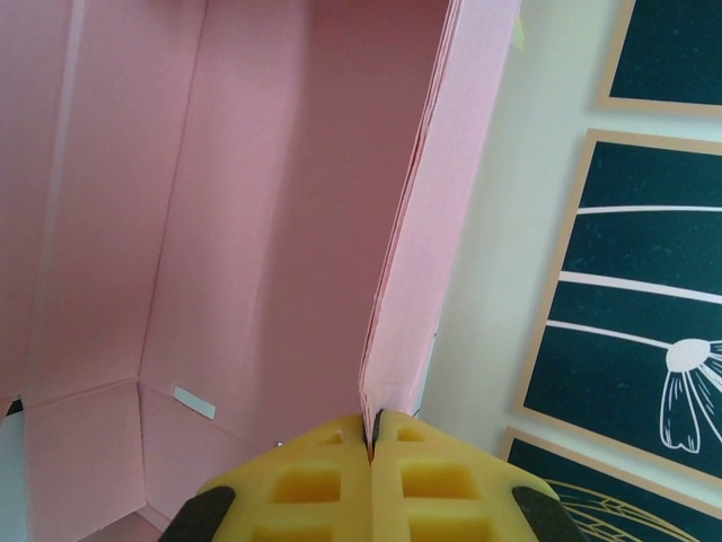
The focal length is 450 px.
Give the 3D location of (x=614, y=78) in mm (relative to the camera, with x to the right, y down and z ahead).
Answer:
(252, -196, 439)

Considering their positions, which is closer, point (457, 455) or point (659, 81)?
point (457, 455)

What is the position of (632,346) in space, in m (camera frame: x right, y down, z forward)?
(0.287, 0.074, 0.467)

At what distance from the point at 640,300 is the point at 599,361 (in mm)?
78

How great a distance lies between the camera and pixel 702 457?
0.454 m

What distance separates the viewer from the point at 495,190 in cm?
50.4

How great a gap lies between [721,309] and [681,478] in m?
0.184

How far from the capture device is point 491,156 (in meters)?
0.500

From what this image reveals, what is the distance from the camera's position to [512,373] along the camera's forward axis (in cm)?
52.7

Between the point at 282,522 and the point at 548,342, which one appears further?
the point at 548,342

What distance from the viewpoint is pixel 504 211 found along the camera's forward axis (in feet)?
1.650

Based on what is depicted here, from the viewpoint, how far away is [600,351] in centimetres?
48.1

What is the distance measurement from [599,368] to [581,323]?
2.09 inches

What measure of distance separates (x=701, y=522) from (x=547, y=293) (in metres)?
0.282

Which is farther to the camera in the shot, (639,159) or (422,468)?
(639,159)

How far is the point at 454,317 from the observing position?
1.793 feet

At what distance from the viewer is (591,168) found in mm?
459
